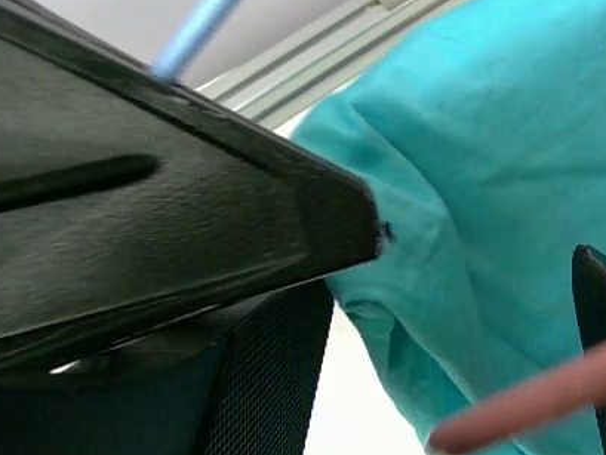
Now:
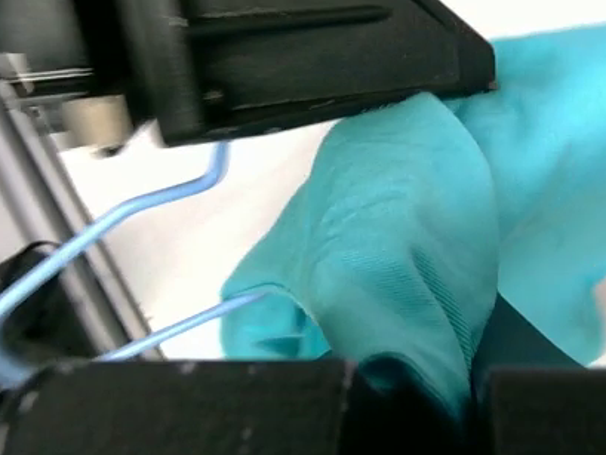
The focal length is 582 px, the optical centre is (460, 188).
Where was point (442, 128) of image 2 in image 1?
moved
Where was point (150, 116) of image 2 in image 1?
moved
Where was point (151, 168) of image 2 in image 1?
hidden
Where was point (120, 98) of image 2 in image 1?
moved
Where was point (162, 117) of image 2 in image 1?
moved
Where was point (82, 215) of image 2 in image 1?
hidden
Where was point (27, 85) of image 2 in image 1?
moved
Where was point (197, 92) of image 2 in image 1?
moved
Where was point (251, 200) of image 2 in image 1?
hidden
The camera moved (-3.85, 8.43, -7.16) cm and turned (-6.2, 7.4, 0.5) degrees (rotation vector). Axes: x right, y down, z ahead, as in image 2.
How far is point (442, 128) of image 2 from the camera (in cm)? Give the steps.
In image 1: it moved, so can't triangulate
Depth by eye: about 13.4 cm
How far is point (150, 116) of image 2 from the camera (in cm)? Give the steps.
In image 1: it moved, so can't triangulate
Depth by eye: about 12.1 cm
